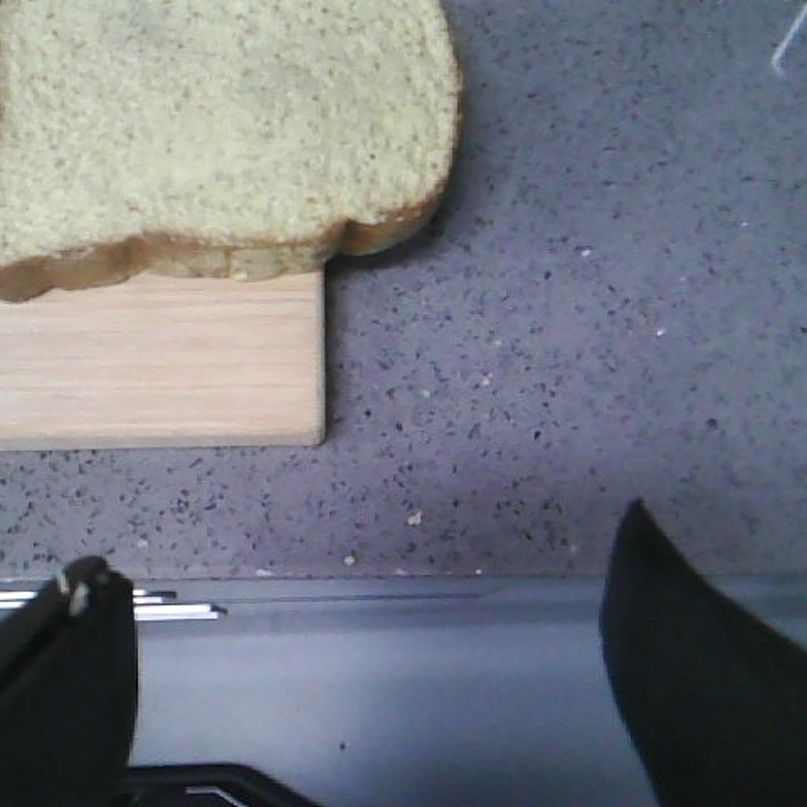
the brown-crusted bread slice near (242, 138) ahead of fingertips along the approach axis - 15.7 cm
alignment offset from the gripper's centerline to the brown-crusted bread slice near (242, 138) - 3.5 cm left / 5.3 cm up
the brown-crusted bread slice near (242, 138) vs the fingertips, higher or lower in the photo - higher
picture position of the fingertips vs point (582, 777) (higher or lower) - higher
